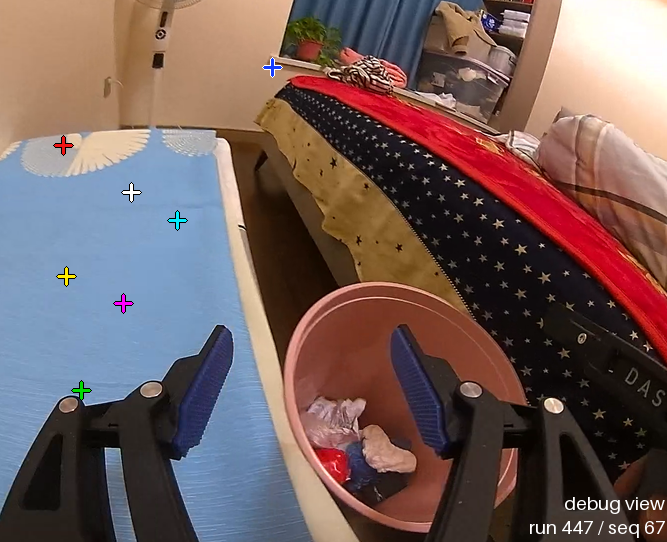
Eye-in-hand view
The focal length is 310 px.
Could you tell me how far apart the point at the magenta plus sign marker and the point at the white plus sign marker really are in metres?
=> Best guess: 0.187 meters.
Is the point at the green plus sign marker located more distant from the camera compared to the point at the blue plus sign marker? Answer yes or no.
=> no
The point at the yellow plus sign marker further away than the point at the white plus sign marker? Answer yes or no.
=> no
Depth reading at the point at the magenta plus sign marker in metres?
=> Estimated at 0.193 meters.
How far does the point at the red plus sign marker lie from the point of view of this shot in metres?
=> 0.335 meters from the camera.
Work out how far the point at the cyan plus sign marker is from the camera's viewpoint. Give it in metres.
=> About 0.289 meters from the camera.
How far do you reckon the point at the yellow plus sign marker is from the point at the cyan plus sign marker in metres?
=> It comes to 0.134 meters.
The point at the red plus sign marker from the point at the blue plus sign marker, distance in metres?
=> It comes to 1.242 meters.
